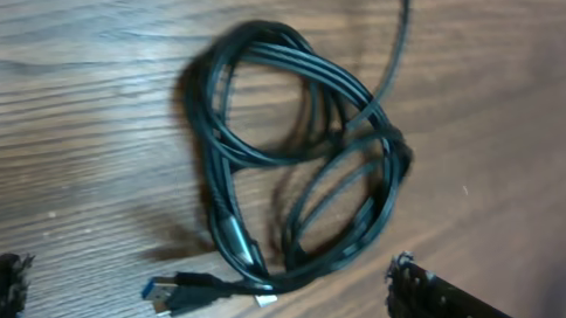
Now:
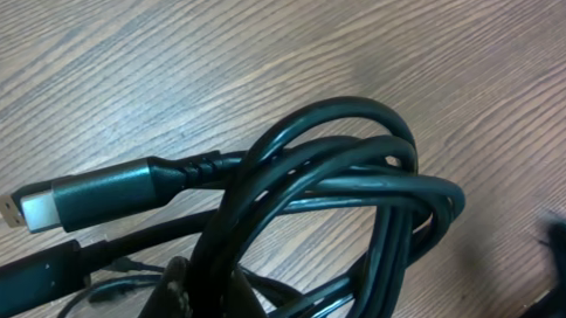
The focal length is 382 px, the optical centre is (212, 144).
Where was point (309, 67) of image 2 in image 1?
[492, 24]
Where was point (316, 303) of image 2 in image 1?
moved
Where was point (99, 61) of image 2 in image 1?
out of view
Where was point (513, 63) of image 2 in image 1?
out of view
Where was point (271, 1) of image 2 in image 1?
out of view
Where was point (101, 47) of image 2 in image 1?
out of view
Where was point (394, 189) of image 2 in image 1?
on the gripper
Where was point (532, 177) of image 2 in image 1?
out of view
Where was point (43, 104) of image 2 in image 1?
out of view
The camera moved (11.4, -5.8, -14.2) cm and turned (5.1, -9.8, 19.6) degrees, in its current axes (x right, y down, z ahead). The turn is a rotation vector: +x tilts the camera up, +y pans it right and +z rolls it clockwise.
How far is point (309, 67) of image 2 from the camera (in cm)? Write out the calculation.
In image 1: (492, 24)
Lens distortion: small
Corrected for the turn = (492, 24) rotated by (-5.1, 9.8, -19.6) degrees = (532, -61)
Parallax in x = 532 - 309 = 223 px
Pixels from centre = 532 - 212 = 320 px
Depth = (focal length * move right - pixels from centre * move ahead) / parallax = (382 * 11.4 - 320 * (-14.2)) / 223 = (4354.8 - (-4544)) / 223 = 8898.8 / 223 = 39.9 cm
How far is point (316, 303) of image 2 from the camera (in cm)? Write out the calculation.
In image 1: it moved, so can't triangulate
Depth by eye ≈ 13.7 cm
